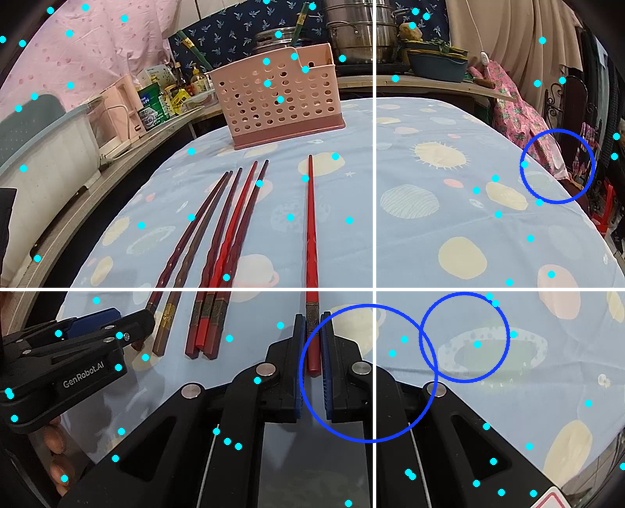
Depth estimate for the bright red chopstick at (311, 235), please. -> It's roughly 17.6 cm from the lens.
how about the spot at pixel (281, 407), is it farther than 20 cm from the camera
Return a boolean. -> False
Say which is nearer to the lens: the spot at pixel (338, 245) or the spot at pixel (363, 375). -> The nearer one is the spot at pixel (363, 375).
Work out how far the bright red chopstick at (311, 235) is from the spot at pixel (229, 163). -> Around 22.3 cm.
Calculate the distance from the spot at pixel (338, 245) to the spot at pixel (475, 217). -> Approximately 11.5 cm.
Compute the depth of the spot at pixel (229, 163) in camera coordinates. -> Its depth is about 31.6 cm.
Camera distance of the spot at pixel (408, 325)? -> Roughly 11.9 cm.
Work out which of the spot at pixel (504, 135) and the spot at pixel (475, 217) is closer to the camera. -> Looks like the spot at pixel (475, 217).
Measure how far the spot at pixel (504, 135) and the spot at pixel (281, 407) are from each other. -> ~104.2 cm
